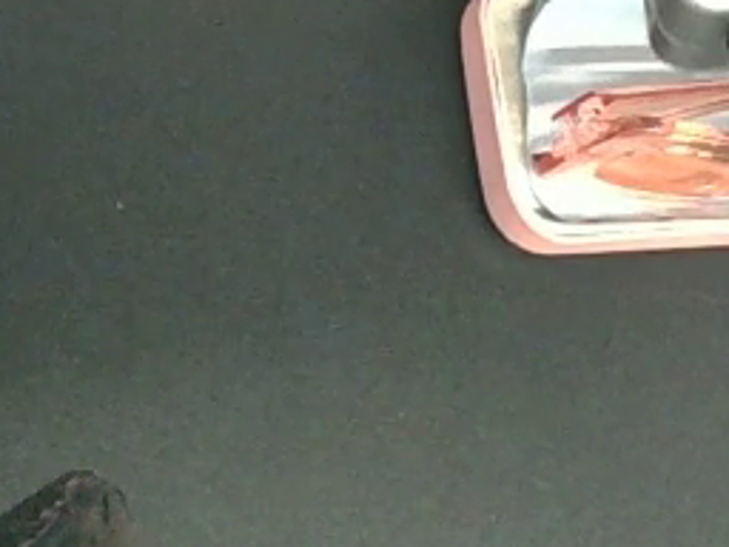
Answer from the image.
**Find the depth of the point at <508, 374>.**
Roughly 258 mm from the viewpoint.

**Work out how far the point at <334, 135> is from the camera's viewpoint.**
253 mm, roughly.

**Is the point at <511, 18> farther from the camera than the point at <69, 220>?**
Yes

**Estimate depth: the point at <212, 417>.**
Looks like 231 mm.

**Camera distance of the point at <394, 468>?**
The depth is 243 mm.

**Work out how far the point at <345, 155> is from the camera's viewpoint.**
Looks like 254 mm.

